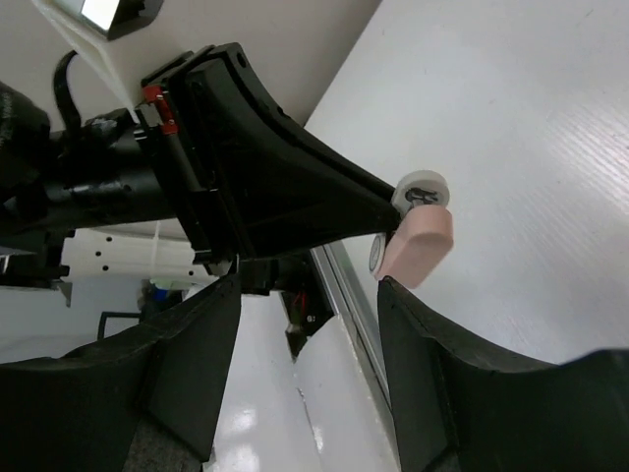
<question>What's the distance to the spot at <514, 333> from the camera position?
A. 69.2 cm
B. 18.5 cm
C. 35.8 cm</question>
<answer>C</answer>
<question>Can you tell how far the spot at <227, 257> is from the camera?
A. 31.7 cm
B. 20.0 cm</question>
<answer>B</answer>
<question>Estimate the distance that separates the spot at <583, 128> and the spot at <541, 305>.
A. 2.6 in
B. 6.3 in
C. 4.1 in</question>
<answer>B</answer>
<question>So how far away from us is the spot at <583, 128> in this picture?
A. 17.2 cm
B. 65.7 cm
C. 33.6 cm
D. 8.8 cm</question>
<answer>C</answer>
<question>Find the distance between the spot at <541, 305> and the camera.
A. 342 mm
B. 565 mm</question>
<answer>A</answer>
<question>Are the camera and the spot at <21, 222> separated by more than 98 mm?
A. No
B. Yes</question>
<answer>B</answer>
